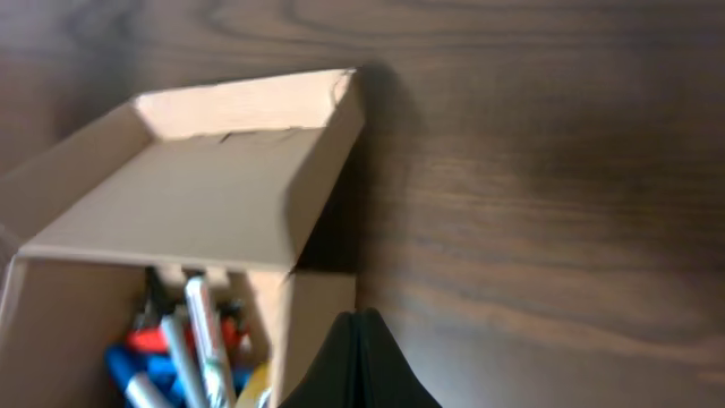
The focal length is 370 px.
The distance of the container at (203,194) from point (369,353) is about 19.0 cm.
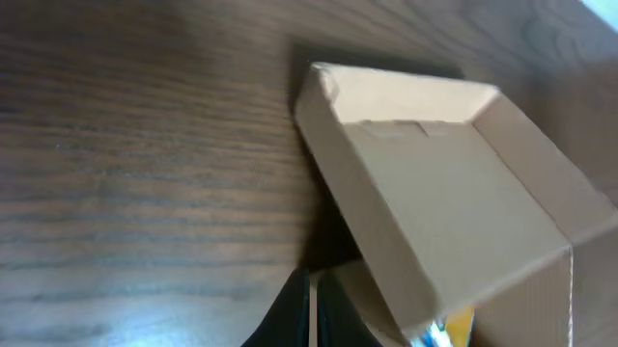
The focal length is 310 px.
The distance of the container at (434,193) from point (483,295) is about 6.6 cm.
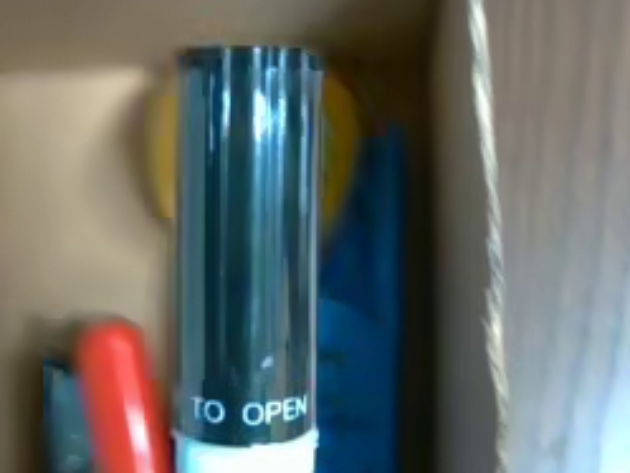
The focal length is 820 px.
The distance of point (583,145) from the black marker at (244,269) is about 18.3 cm.
